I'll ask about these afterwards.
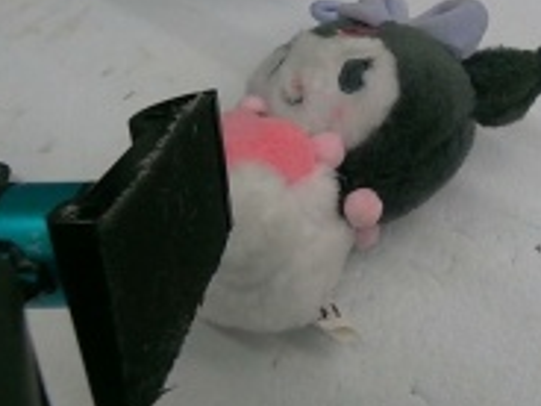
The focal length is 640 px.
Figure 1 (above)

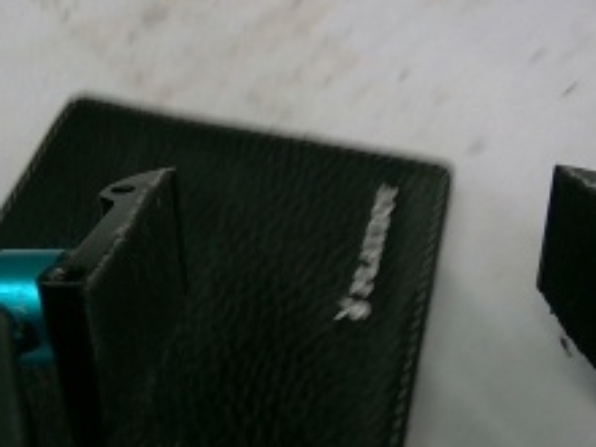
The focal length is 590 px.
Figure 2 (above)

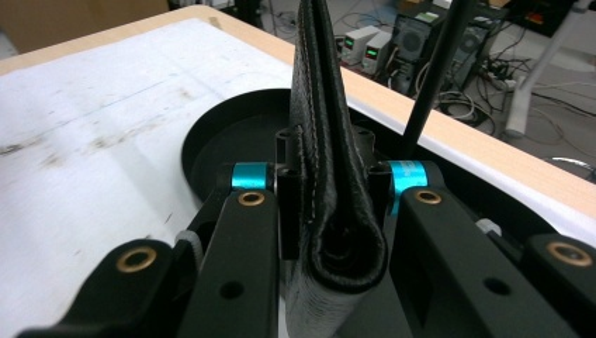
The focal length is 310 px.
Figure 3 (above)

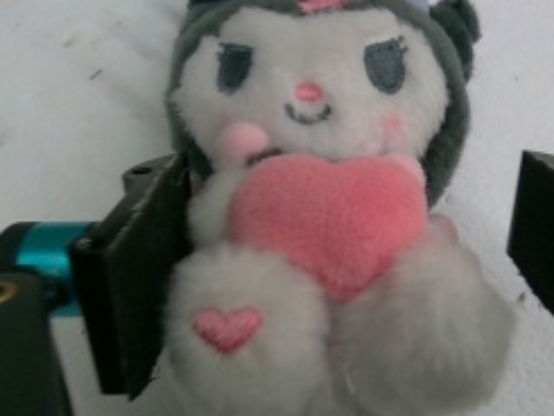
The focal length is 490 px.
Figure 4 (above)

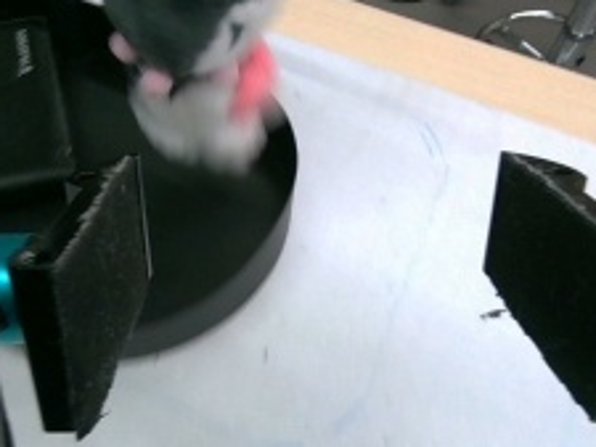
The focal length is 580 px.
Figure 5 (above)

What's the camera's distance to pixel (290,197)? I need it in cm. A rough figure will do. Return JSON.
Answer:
{"value_cm": 22}
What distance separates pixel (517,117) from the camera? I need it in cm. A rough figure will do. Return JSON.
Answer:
{"value_cm": 30}
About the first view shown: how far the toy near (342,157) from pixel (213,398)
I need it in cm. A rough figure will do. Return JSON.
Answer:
{"value_cm": 7}
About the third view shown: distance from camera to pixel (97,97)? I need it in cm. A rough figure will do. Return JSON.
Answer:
{"value_cm": 32}
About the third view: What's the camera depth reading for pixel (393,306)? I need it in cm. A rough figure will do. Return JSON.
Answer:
{"value_cm": 19}
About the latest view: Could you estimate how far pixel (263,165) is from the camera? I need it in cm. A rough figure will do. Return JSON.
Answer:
{"value_cm": 26}
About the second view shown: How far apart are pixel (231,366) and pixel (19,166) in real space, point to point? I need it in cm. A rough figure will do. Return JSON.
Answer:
{"value_cm": 9}
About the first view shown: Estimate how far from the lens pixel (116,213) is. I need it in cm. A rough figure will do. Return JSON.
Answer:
{"value_cm": 8}
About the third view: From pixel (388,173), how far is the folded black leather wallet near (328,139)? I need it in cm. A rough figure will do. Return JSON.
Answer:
{"value_cm": 2}
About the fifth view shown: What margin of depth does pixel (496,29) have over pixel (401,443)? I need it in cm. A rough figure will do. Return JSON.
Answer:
{"value_cm": 111}
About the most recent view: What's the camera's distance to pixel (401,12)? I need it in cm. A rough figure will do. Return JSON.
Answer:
{"value_cm": 138}
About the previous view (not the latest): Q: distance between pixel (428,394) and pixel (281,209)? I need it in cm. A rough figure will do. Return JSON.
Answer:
{"value_cm": 3}
